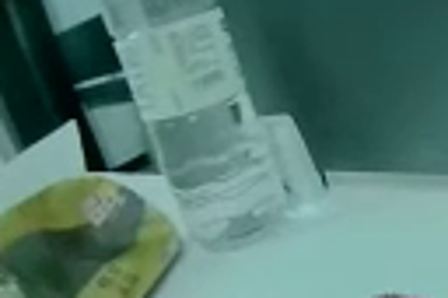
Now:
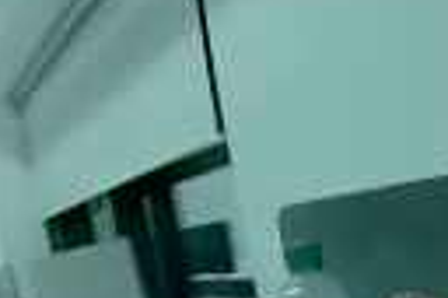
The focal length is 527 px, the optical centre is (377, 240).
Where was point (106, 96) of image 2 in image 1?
out of view
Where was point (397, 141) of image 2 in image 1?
out of view
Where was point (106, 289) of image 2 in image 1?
out of view
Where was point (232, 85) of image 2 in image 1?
out of view
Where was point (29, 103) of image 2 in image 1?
out of view
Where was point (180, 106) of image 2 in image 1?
out of view
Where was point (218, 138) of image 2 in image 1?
out of view
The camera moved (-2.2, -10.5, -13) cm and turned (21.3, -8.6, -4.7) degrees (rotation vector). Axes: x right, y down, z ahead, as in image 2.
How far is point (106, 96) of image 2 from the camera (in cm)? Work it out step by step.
Same point in image 1: out of view, so can't triangulate
Depth by eye: about 144.4 cm
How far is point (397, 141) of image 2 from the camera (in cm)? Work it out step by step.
Same point in image 1: out of view, so can't triangulate
Depth by eye: about 76.3 cm
